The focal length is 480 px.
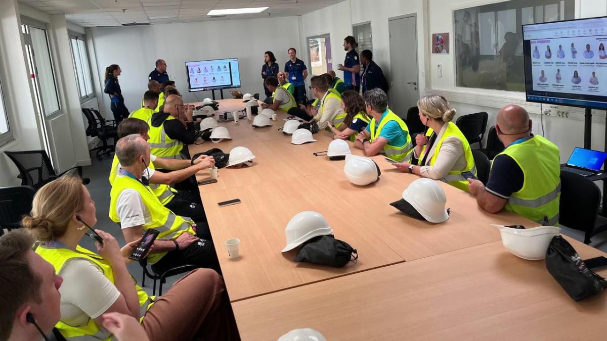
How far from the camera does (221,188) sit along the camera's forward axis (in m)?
3.69

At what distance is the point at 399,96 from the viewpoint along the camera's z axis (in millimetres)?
8773

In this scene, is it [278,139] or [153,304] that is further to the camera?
[278,139]

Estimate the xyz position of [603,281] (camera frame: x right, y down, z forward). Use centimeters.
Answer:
(114, 42, 180)

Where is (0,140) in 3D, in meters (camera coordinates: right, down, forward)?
(-3.50, -0.35, 5.49)

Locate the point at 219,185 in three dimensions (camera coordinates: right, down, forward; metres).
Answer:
(-0.66, 0.12, 3.77)

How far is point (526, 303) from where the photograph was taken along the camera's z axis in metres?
1.77

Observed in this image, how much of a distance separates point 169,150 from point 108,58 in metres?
9.92

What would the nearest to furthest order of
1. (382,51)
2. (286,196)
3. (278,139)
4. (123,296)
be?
(123,296) < (286,196) < (278,139) < (382,51)

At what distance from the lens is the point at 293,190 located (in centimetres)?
347

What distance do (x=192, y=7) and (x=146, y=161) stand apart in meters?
7.49

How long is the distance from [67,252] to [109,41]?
1309 centimetres

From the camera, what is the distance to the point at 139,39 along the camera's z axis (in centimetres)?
1371

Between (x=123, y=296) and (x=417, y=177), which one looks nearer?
(x=123, y=296)

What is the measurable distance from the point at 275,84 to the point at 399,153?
474 cm

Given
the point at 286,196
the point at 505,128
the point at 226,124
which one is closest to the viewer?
the point at 505,128

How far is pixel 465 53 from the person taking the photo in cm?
678

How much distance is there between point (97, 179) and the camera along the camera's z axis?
7625mm

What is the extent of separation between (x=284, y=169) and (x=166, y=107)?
6.14 feet

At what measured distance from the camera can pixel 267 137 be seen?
5762 millimetres

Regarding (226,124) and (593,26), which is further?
(226,124)

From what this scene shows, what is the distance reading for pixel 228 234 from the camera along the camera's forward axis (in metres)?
2.71

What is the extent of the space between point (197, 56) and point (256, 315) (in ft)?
44.0
